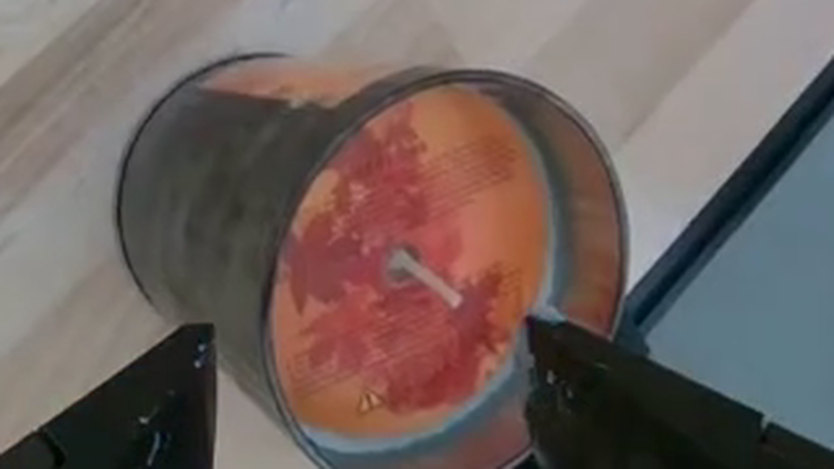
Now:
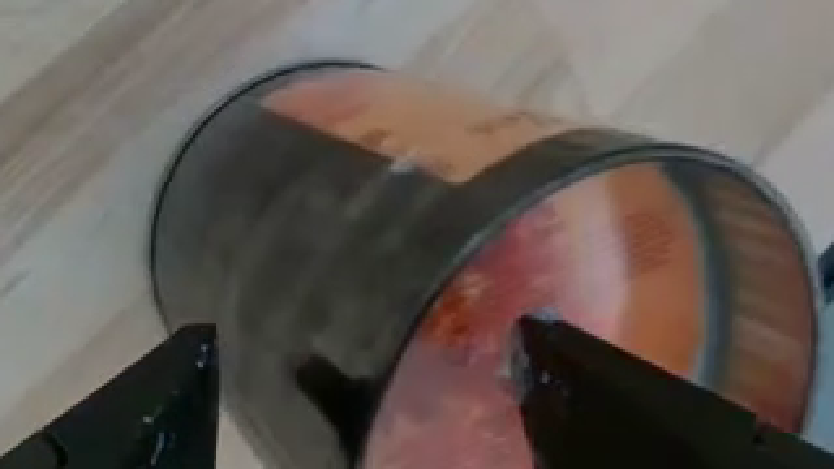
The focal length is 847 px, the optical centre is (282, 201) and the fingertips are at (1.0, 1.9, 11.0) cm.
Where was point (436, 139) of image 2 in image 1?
[326, 84]
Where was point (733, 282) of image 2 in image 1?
[567, 192]
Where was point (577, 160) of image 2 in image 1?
[410, 86]
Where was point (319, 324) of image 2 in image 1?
[237, 217]
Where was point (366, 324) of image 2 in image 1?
[270, 216]
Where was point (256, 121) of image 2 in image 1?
[197, 99]
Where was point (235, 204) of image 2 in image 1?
[180, 155]
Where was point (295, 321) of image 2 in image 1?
[223, 220]
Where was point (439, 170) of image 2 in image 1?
[321, 101]
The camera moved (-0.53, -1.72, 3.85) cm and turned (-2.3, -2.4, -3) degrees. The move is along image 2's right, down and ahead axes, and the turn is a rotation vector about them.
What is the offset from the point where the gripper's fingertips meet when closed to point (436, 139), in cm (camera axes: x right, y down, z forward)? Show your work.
Same point in image 1: (326, 84)
Lens distortion: small
With the camera's turn undone = (326, 84) rotated by (2.3, 2.4, 3) degrees = (369, 52)
Shift in y = 52 − 139 = -87 px
Pixels from centre = 52 − 201 = -149 px
Depth = (focal length × move down − pixels from centre × move ahead) / shift = (847 × (-1.72) − (-149) × 3.85) / (-87) = (-1456.84 − (-573.65)) / (-87) = -883.19 / (-87) = 10.2 cm
Right of the camera = (x − centre x) × depth / focal length = (436 − 282) × 10.2 / 847 = 1.9 cm
Down from the camera = (y − centre y) × depth / focal length = (139 − 201) × 10.2 / 847 = -0.7 cm
Offset = (right, down, depth) − fingertips = (1.9, -0.7, 10.2) − (1.0, 1.9, 11.0) = (0.9, -2.6, -0.8) cm
Between the fingers? no
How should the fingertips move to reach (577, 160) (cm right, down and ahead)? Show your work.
Same point in image 1: (410, 86)
Lens distortion: small
With the camera's turn undone = (410, 86) rotated by (2.3, 2.4, 3) degrees = (454, 58)
Shift in x = 454 − 577 = -123 px
Pixels from centre = 454 − 282 = 172 px
Depth = (focal length × move right − pixels from centre × move ahead) / shift = (847 × (-0.53) − 172 × 3.85) / (-123) = (-448.91 − 662.2) / (-123) = -1111.11 / (-123) = 9.0 cm
Right of the camera = (x − centre x) × depth / focal length = (577 − 282) × 9.0 / 847 = 3.1 cm
Down from the camera = (y − centre y) × depth / focal length = (160 − 201) × 9.0 / 847 = -0.4 cm
Offset = (right, down, depth) − fingertips = (3.1, -0.4, 9.0) − (1.0, 1.9, 11.0) = (2.1, -2.3, -2.0) cm
Between the fingers? no
